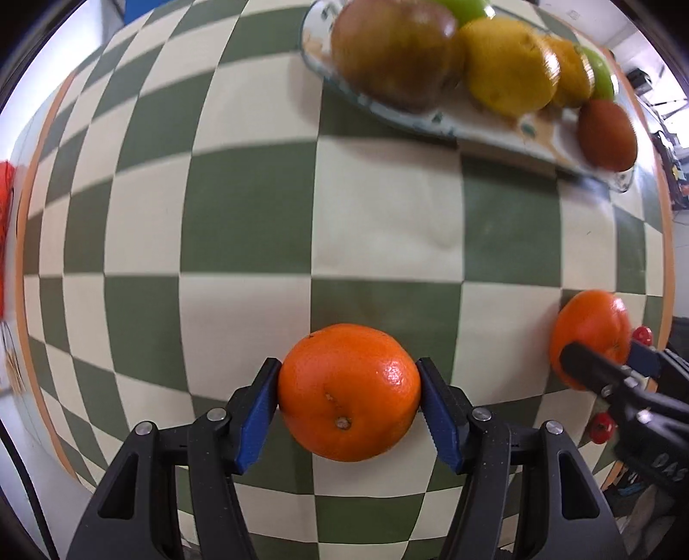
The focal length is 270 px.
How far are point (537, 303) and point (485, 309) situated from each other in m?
0.041

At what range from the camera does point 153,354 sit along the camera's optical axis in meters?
0.136

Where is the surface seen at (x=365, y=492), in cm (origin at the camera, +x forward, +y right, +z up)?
(14.3, 1.3, -13.7)

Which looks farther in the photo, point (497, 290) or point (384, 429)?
point (497, 290)

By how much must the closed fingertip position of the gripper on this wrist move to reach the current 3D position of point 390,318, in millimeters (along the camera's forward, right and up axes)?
(3, 23, 22)

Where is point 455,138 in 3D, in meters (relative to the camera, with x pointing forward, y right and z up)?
(0.126, 0.063, 0.090)

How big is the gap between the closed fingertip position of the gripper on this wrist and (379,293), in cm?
3.8

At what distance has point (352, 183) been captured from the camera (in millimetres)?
128

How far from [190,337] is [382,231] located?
12.5 cm

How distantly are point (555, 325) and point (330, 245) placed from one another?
145 mm

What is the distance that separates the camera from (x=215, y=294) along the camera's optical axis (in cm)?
13.3

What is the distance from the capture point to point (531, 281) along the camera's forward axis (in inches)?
5.20

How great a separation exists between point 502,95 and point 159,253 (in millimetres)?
213

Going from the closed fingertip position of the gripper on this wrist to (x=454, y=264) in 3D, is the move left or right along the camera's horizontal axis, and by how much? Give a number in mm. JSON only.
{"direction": "right", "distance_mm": 57}

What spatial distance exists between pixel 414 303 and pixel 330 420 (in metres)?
0.075

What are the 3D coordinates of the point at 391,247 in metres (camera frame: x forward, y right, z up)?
(0.131, 0.022, 0.023)

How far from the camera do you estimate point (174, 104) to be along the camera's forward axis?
12.3 centimetres

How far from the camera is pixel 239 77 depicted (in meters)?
0.122

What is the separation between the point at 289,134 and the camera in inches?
4.96

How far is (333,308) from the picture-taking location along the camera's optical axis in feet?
0.438

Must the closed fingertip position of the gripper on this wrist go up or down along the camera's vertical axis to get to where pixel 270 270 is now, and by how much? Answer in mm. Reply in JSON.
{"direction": "up", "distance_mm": 46}

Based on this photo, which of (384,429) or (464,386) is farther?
(464,386)

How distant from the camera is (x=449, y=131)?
102 mm

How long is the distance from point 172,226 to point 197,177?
3.3cm
